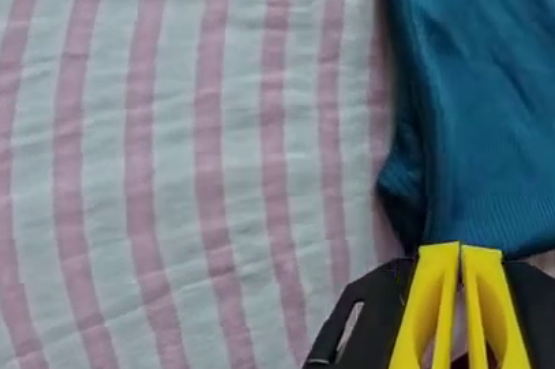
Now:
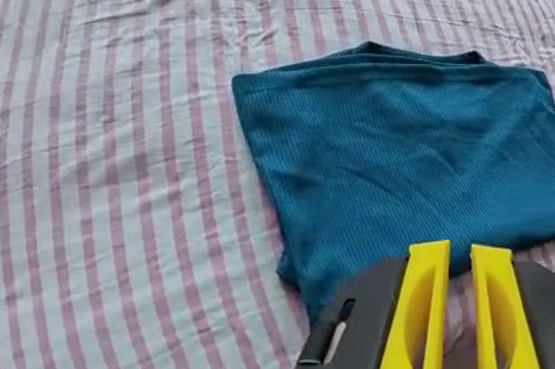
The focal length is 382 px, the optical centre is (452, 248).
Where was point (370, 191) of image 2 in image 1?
[513, 98]
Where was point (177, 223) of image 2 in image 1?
[211, 41]
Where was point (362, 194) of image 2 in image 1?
[504, 98]
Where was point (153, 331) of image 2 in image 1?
[115, 257]
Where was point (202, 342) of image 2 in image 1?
[216, 293]
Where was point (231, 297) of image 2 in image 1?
[284, 212]
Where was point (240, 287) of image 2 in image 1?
[304, 197]
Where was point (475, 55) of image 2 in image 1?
out of view
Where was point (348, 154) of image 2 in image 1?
[498, 35]
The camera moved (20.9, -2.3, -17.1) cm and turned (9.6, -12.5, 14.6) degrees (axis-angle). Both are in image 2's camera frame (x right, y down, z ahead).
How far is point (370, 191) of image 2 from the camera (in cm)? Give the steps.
Match in image 1: (513, 98)
Lens distortion: too large to triangulate
Estimated depth ≈ 50.6 cm
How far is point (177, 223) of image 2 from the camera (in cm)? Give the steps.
Match in image 1: (211, 41)
Lens distortion: too large to triangulate
Estimated depth ≈ 38.2 cm
